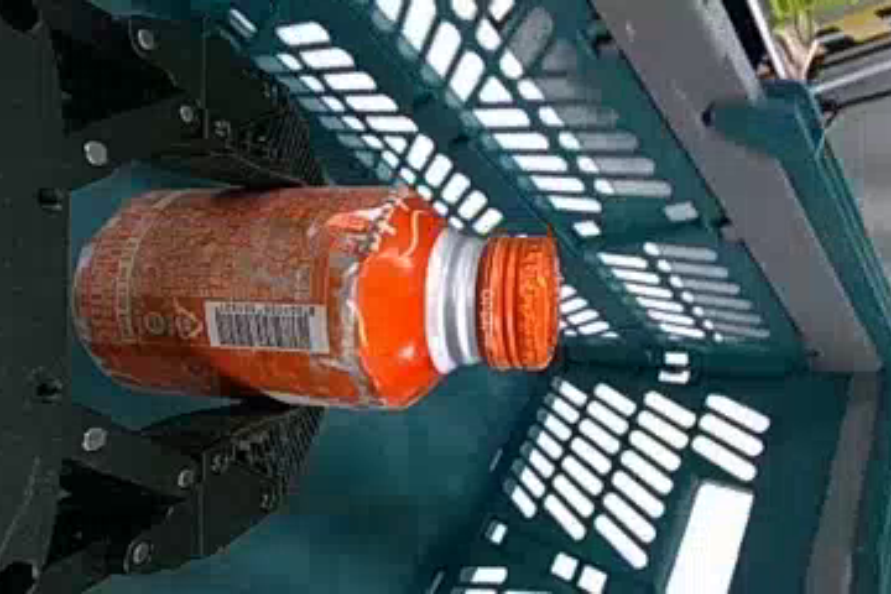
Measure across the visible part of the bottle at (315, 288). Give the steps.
Actual size ≈ 6.0 cm
Opposite edges: (315, 189), (315, 404)
Size in the image = 404 - 189 = 215 px
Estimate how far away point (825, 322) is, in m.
0.242
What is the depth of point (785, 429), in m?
0.268
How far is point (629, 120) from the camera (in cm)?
19.8
